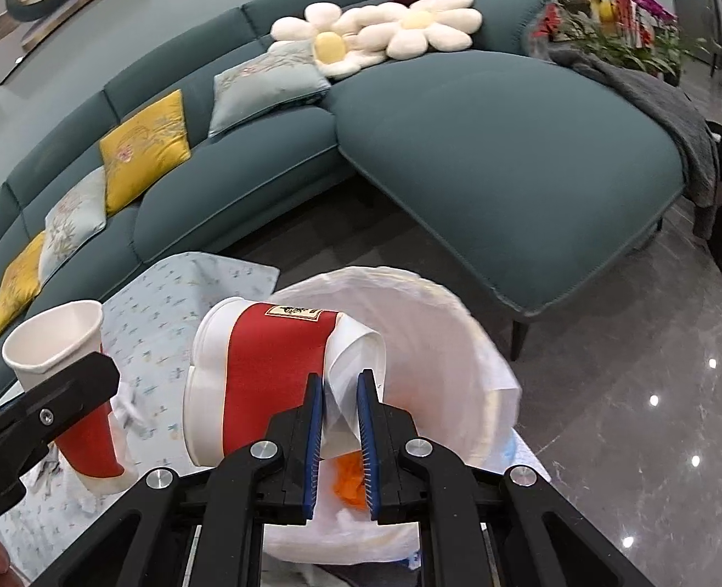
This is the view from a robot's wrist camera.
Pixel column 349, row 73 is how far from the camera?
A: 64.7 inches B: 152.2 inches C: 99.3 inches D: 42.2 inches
D
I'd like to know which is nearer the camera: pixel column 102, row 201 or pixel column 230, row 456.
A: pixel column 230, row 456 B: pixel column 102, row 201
A
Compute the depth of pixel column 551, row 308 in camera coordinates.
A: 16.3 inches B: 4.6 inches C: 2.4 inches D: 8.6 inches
A
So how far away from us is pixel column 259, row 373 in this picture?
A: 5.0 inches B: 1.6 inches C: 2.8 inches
A
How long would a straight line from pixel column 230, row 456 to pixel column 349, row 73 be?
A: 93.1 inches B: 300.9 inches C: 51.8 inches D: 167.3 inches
C
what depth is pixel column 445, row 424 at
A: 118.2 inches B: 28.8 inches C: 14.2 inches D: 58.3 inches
C
